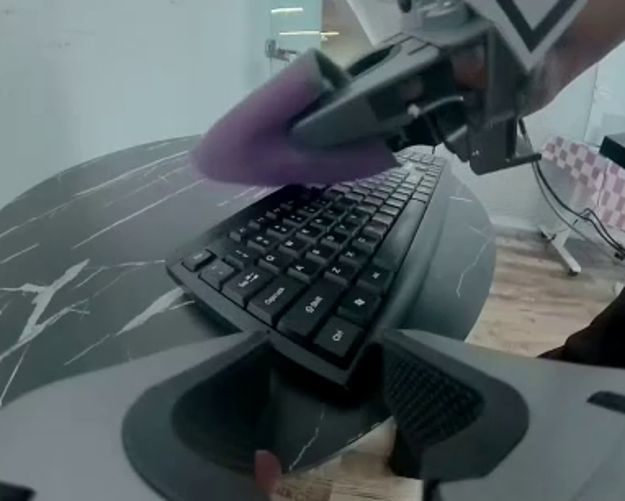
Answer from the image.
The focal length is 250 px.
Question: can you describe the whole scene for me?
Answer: a black keyboard sits on a dark round table with white marble-like veins, and a gripper holds a soft purple item just above it. another gripper's jaws are in the foreground. behind the table there's a pale wall, a wood-look floor and a pink and white checkered cover off to the right.

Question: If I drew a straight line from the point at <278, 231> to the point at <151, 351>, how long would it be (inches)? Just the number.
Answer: 4.4

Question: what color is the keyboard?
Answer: the keyboard is black.

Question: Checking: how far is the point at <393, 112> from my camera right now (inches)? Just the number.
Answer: 4.8

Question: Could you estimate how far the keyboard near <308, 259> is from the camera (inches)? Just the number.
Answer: 6.1

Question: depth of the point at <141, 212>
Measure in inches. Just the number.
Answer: 9.8

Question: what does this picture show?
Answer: it shows a gripper holding a soft purple item over a black keyboard on a dark marble-patterned table.

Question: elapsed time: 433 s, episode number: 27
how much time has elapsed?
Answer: 433 s

